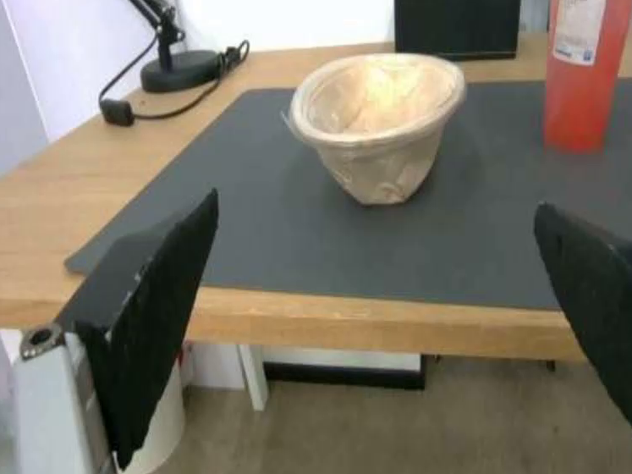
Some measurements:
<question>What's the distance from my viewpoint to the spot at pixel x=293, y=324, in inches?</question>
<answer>10.7 in.</answer>
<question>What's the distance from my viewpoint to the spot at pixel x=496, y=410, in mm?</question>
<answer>1089 mm.</answer>
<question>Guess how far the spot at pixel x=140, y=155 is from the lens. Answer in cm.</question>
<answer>51.1 cm.</answer>
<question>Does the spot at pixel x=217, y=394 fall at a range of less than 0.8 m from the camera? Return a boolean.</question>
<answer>False</answer>
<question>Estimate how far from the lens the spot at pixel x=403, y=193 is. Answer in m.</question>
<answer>0.334 m.</answer>
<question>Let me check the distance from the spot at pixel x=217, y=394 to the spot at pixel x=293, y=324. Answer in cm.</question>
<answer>107.4 cm.</answer>
